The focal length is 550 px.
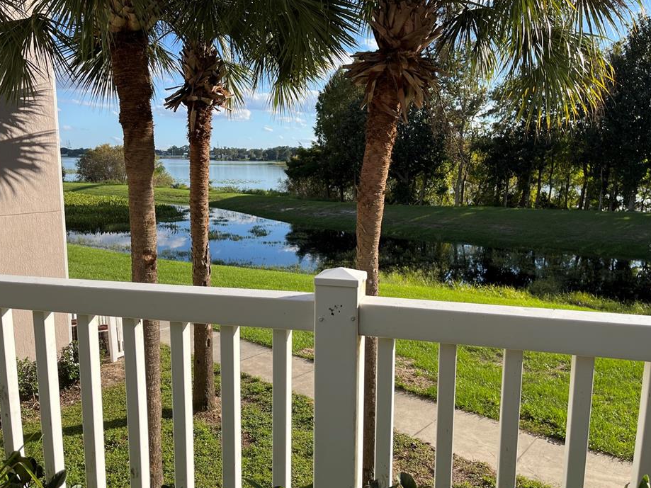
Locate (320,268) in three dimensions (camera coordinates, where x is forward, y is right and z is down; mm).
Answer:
(16232, -145, 712)

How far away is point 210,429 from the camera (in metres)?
4.56

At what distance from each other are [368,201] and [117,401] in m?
2.89

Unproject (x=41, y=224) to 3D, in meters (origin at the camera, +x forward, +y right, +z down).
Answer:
(5.27, -2.72, -0.19)

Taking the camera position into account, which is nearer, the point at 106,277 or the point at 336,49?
the point at 336,49

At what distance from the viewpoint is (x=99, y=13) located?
103 inches

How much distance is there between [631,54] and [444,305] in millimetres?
18825

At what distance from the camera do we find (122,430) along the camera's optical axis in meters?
4.43

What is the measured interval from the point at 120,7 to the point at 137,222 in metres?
1.31

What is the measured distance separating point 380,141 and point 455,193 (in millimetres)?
19746

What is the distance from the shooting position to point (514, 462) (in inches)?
49.0

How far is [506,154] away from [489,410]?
17758 mm

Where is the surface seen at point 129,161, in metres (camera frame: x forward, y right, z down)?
(3.58, -1.27, -0.53)

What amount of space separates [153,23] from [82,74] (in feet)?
4.31

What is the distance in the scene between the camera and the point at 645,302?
13140 mm

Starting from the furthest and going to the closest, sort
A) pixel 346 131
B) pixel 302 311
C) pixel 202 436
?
1. pixel 346 131
2. pixel 202 436
3. pixel 302 311

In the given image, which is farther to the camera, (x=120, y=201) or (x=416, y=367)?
(x=120, y=201)

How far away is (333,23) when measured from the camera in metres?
3.41

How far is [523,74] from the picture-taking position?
4145mm

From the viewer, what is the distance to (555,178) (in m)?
21.7

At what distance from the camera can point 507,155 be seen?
2077 centimetres

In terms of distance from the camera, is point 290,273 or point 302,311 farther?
point 290,273

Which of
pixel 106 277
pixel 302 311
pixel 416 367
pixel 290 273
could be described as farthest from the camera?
pixel 290 273
